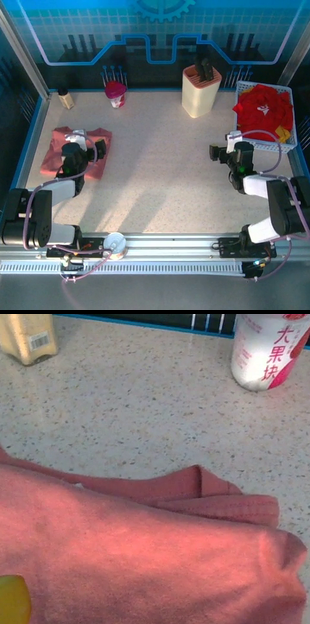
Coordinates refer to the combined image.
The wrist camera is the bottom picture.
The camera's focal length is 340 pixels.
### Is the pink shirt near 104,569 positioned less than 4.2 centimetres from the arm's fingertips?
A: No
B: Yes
A

